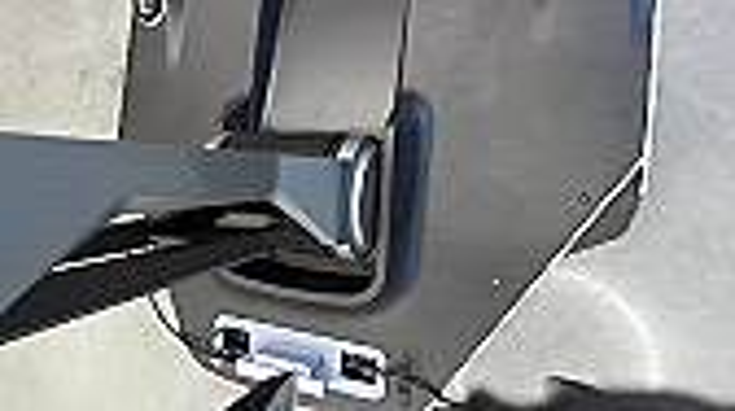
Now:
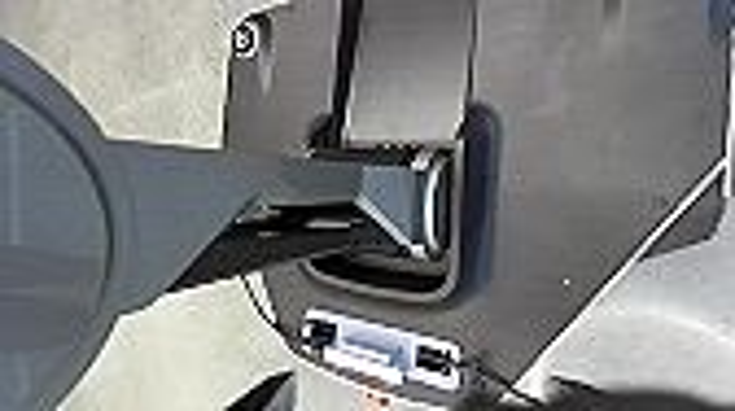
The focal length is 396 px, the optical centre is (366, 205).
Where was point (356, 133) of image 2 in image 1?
[278, 116]
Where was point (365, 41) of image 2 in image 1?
[290, 14]
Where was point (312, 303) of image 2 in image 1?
[223, 310]
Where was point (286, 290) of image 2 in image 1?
[192, 296]
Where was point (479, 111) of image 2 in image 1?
[409, 98]
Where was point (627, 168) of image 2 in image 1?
[555, 164]
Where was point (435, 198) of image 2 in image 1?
[362, 193]
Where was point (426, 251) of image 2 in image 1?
[352, 250]
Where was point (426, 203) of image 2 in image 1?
[352, 198]
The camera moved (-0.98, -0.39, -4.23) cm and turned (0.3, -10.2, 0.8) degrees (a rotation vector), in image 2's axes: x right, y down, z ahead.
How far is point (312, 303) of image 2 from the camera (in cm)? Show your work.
Same point in image 1: (223, 310)
Lens distortion: small
With the camera's turn undone = (223, 310) rotated by (-0.3, 10.2, -0.8) degrees = (300, 309)
Shift in x = 300 - 312 = -12 px
Pixels from centre = 300 - 366 = -66 px
Depth = (focal length * move right - pixels from centre * move ahead) / shift = (396 * (-0.98) - (-66) * (-4.23)) / (-12) = (-388.08 - 279.18) / (-12) = -667.26 / (-12) = 55.6 cm
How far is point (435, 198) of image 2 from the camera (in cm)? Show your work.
Same point in image 1: (362, 193)
Lens distortion: small
With the camera's turn undone = (362, 193) rotated by (-0.3, 10.2, -0.8) degrees = (433, 194)
Shift in y = 194 - 198 = -4 px, too small to triangulate
Estimated depth ~ 38.9 cm
